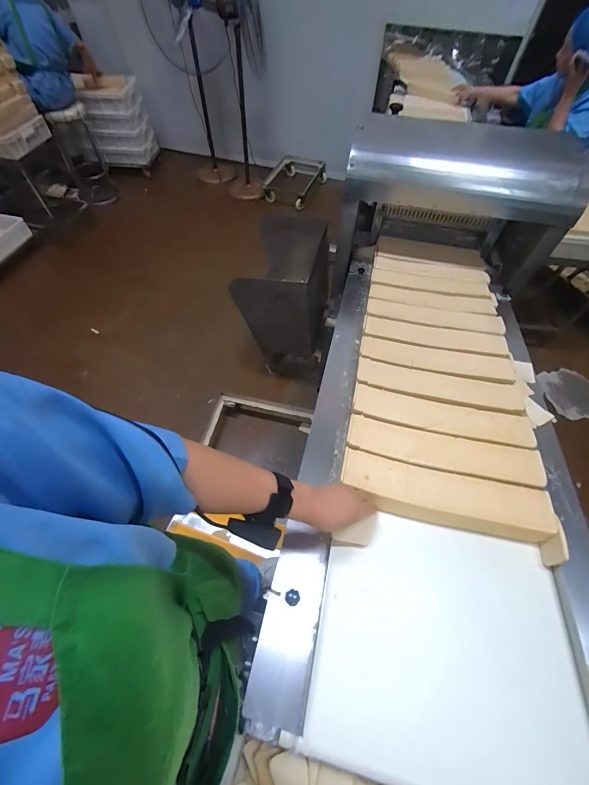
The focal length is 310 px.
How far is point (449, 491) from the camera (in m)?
0.536
